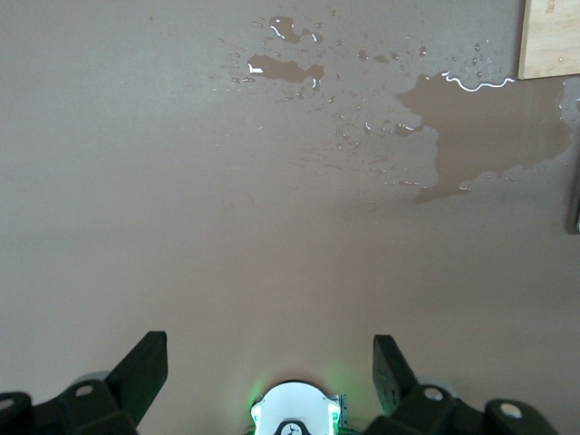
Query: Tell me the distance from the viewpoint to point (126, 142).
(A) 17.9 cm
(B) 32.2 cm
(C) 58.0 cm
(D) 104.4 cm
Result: C
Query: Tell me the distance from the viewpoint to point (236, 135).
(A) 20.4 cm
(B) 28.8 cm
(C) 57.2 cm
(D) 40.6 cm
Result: C
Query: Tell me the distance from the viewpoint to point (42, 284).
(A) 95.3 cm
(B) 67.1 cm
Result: B
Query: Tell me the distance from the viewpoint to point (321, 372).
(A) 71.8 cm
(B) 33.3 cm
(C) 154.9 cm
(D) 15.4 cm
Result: A
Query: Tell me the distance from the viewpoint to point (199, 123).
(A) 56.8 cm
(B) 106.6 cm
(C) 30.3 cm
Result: A
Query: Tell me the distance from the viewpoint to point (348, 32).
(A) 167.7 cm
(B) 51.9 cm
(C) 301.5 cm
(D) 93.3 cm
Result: B
